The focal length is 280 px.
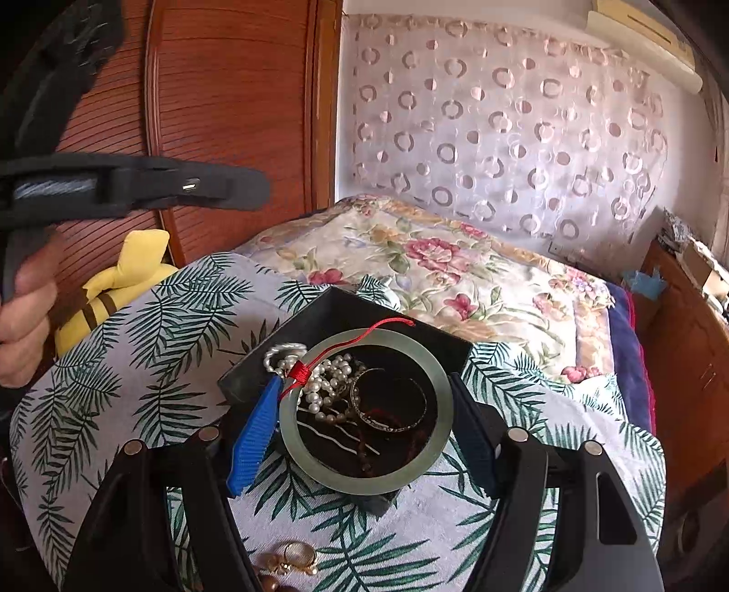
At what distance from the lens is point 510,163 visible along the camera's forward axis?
4.783 ft

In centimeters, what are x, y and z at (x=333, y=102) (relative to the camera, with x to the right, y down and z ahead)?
(-22.8, -154.8, 170.3)

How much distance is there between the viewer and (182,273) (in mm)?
351

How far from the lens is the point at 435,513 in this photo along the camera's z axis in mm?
146

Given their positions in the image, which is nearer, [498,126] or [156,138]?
[156,138]

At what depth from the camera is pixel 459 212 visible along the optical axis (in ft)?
6.040

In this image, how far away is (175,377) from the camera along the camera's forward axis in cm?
21.8

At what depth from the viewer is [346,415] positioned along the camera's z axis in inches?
7.68

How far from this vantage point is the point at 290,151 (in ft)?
3.419

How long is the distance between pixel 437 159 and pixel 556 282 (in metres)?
1.238

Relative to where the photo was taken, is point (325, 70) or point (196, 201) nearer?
point (196, 201)

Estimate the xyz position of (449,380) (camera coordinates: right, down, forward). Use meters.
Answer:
(0.035, 0.029, 0.107)

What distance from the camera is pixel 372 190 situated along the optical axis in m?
2.090

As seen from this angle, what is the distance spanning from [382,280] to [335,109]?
68.23 inches

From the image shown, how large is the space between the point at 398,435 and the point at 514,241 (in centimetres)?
193.6

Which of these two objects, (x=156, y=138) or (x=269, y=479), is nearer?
(x=269, y=479)

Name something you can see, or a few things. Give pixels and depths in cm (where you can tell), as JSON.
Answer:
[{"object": "red cord", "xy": [302, 371]}, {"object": "yellow plush toy", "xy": [123, 268], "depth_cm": 43.2}, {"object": "palm-leaf cloth", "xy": [150, 364], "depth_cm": 22.5}, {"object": "thin metal bangle", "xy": [387, 404]}, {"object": "black box", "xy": [346, 314], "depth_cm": 23.6}, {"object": "green jade bangle", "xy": [365, 483]}]

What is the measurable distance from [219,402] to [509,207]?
1953mm
